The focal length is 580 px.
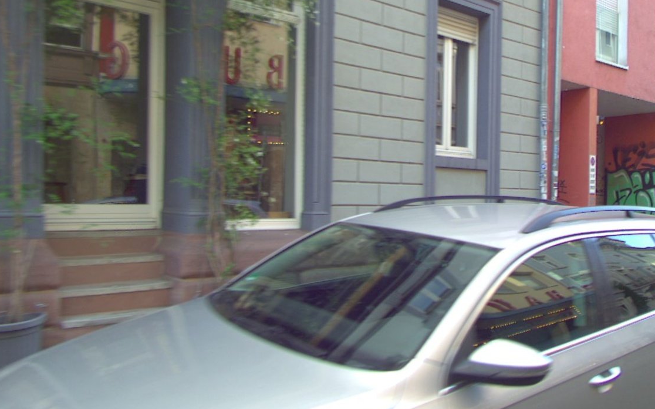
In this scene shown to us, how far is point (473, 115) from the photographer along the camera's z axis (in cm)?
781

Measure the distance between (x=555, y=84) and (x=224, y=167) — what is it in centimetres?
534

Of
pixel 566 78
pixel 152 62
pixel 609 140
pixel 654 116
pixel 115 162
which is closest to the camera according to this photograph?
pixel 115 162

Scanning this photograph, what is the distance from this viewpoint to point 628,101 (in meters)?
10.4

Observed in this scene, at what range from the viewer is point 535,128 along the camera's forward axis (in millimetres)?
8063

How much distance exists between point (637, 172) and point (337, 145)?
26.8 ft

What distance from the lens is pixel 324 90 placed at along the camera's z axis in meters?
6.10

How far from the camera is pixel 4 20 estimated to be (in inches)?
176

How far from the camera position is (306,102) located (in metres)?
6.23

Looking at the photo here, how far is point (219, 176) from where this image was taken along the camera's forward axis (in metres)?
5.45

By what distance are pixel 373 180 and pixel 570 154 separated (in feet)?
14.8

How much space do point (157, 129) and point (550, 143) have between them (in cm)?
551

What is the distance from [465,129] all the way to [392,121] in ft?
5.97

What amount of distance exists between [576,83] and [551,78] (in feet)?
3.31

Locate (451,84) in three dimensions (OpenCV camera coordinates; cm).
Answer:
(202, -188, 930)

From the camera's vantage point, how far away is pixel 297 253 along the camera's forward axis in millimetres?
3209

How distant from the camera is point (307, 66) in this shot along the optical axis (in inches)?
244

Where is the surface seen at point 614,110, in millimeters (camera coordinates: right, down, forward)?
(5932, -1875, 11478)

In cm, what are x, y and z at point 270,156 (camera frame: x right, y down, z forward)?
(-65, -54, 695)

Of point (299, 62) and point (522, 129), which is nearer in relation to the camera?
point (299, 62)

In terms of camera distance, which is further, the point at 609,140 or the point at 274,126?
the point at 609,140

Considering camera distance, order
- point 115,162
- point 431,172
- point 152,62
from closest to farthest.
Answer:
point 115,162 → point 152,62 → point 431,172

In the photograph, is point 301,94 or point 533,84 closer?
point 301,94
